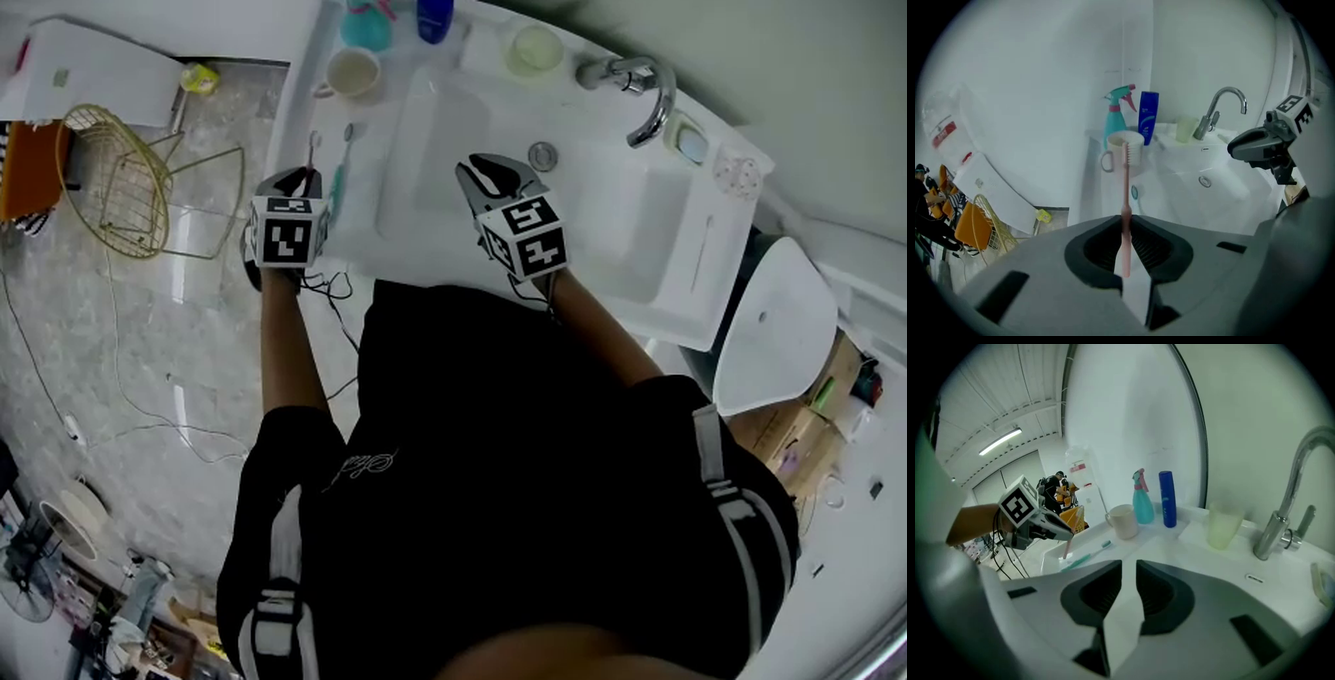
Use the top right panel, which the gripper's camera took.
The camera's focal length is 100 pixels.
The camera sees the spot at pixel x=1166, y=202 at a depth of 20 centimetres.
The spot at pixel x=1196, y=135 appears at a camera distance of 39 centimetres.
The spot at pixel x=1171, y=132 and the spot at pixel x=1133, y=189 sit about 32 centimetres from each other.
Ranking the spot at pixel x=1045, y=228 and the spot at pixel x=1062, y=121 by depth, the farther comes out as the spot at pixel x=1045, y=228.
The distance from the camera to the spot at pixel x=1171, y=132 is 39 centimetres.
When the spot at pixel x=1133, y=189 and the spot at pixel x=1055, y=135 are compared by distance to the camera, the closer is the spot at pixel x=1133, y=189.
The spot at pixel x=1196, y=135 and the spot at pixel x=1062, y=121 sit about 58 centimetres from each other.
